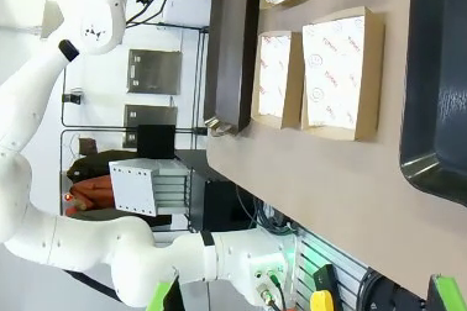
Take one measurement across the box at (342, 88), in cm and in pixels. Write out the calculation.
Physical span ≈ 15.2 cm
Edge pixels: (342, 138), (343, 11)
Span in the image = √((343 - 342)² + (138 - 11)²) = 127 px
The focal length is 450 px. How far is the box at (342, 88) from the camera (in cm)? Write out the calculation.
Depth = focal length · physical span / span in the image = 450 · 15.2 / 127 = 53.9 cm
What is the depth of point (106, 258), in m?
0.882
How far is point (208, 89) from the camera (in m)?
1.110
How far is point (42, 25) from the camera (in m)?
3.549
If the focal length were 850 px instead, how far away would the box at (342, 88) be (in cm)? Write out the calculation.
Depth = focal length · physical span / span in the image = 850 · 15.2 / 127 = 101.7 cm
